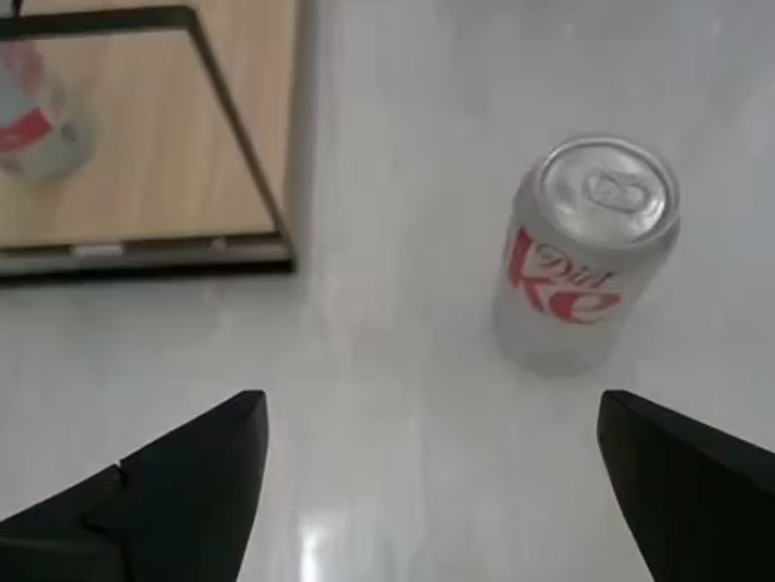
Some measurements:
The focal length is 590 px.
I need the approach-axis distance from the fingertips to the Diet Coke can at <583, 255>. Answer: Around 12.2 cm forward.
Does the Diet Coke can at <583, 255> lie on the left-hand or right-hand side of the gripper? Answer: Confirmed: right.
